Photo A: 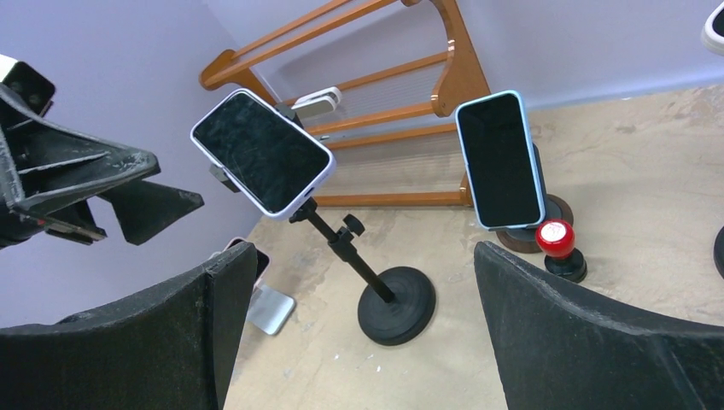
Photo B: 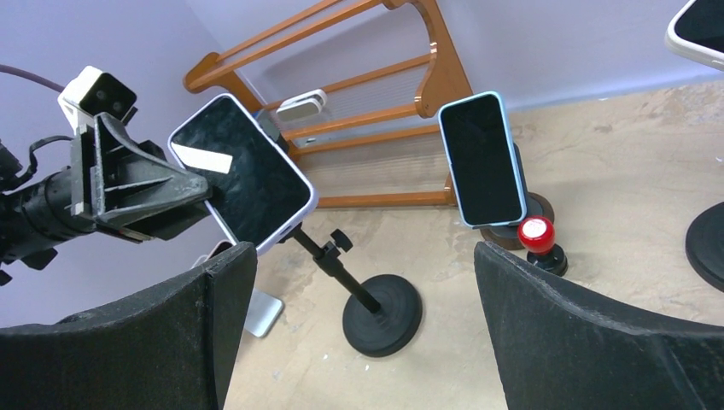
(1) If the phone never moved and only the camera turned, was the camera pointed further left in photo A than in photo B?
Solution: No
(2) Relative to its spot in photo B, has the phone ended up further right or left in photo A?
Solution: Left
